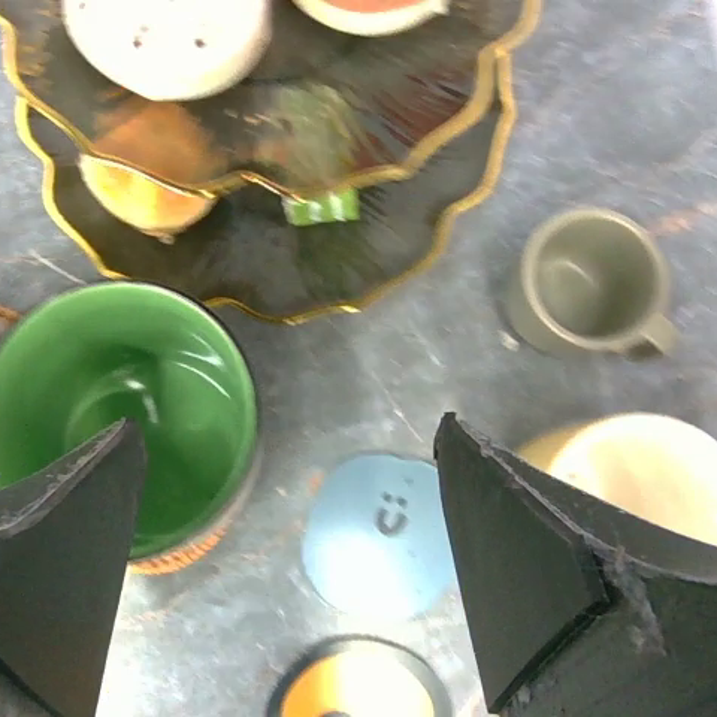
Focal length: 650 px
Prompt: Hey, is the pale blue smiley coaster seen at <377, 556> off to the left of your fingertips? (yes/no)
Response: No

Prompt: To put the pale blue smiley coaster seen at <377, 556> where the green-lined mug is, should it go right or left in the photo?
Response: Left

Prompt: In the image, should the green-lined mug move up or down to reach the pale blue smiley coaster seen at <377, 556>?
Response: Down

